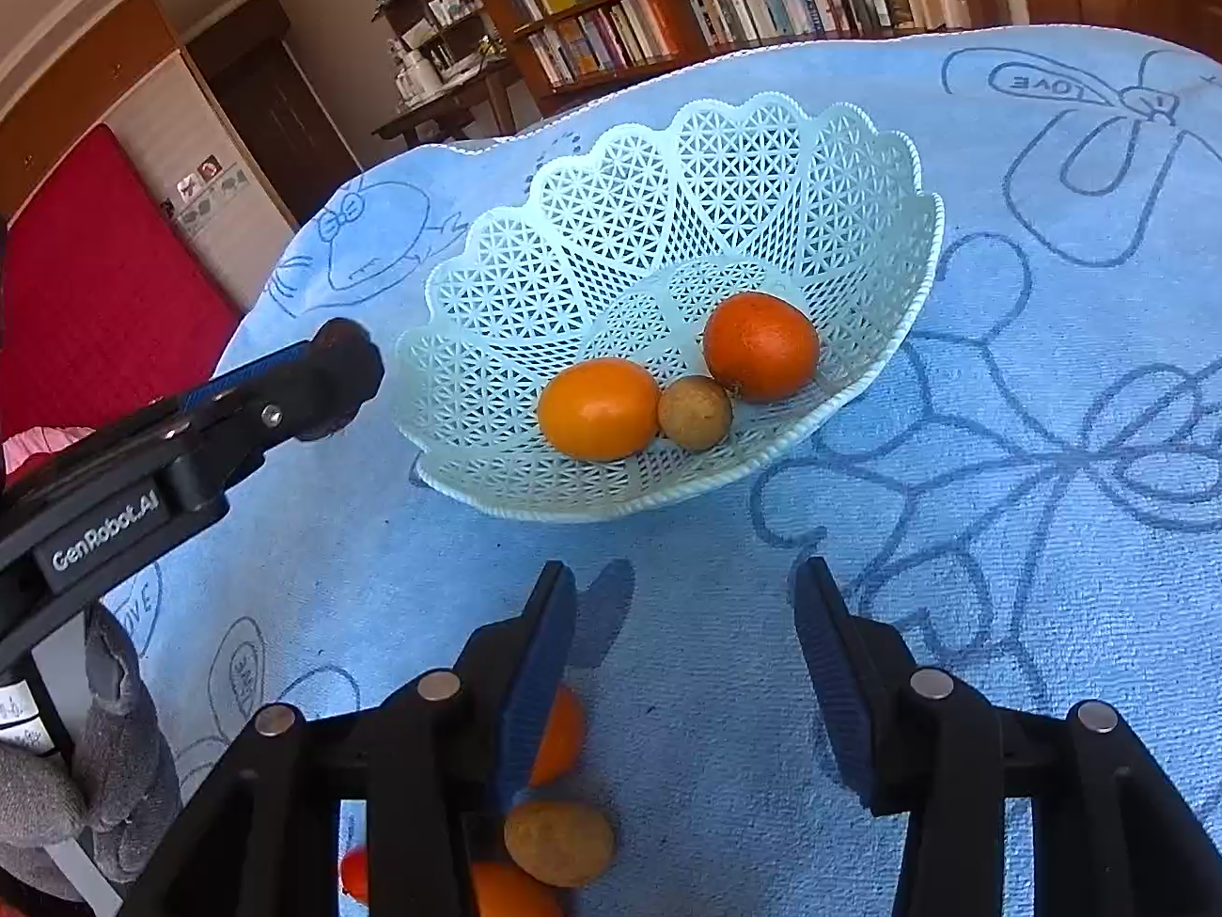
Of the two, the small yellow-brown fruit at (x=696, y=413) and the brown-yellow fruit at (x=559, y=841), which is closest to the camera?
The brown-yellow fruit.
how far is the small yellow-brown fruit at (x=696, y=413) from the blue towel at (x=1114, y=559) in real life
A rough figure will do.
Approx. 14 centimetres.
